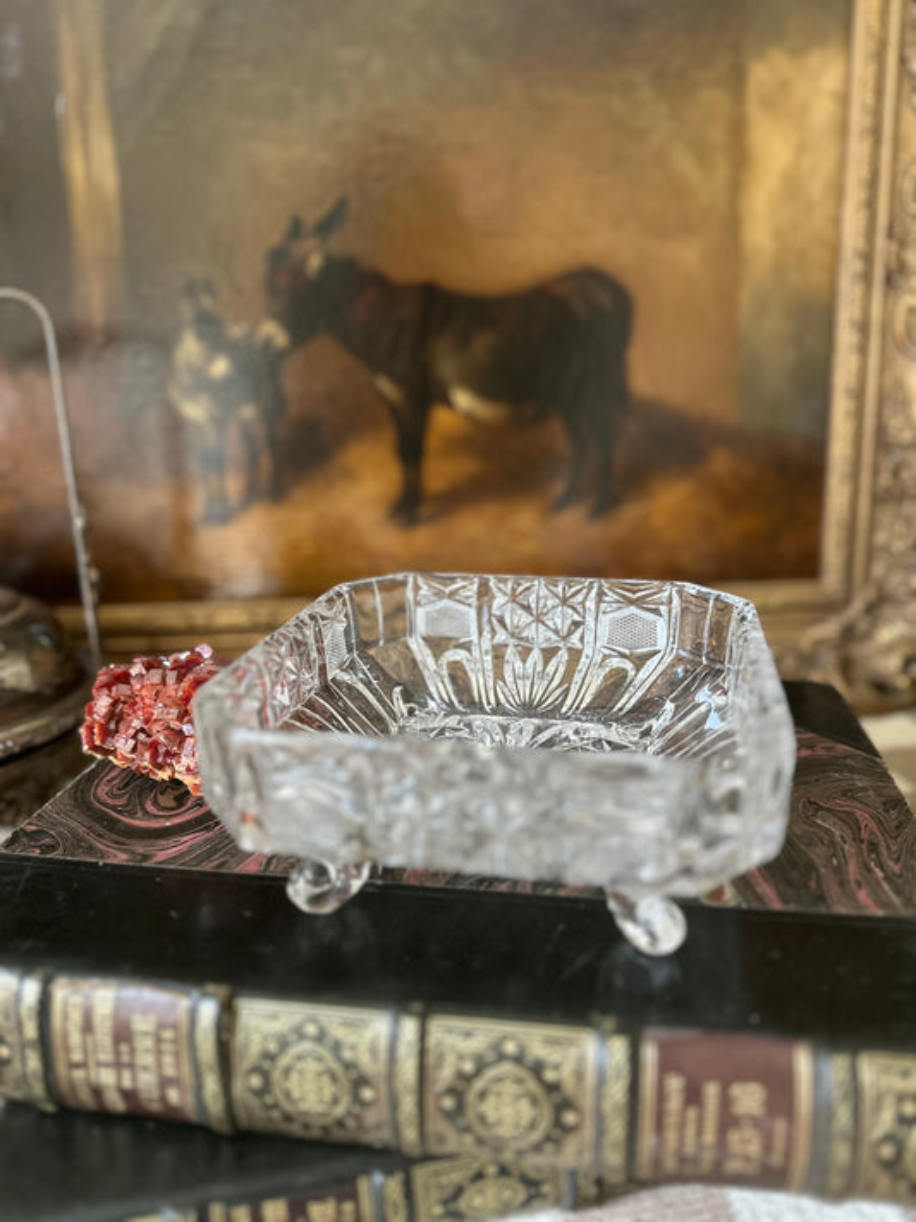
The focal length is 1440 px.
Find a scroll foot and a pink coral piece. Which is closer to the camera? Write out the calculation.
Scroll foot: pixel (325, 884), depth ~ 33.6 cm
Pink coral piece: pixel (150, 715), depth ~ 38.9 cm
Comparison: 33.6 < 38.9
Answer: scroll foot
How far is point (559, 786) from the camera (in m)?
0.29
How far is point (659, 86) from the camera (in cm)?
57.6
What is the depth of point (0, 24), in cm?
56.0
